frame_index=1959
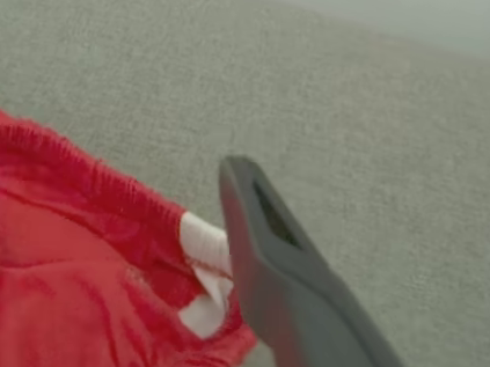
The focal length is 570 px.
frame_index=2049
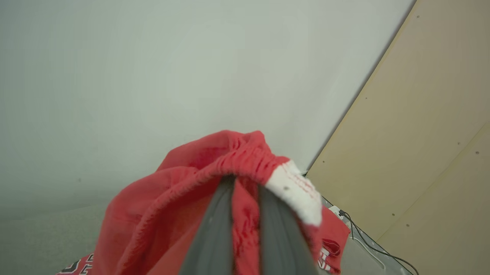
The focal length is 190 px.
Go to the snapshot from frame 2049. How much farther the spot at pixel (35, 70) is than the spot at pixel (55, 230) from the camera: 4.5 cm.
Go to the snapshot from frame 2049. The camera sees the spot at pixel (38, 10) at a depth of 24.5 cm.
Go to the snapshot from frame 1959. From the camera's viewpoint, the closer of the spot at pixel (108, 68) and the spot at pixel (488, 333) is the spot at pixel (488, 333).
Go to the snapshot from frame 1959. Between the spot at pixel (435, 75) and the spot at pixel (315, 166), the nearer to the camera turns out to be the spot at pixel (315, 166).
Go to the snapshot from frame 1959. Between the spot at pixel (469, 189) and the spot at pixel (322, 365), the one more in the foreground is the spot at pixel (322, 365).
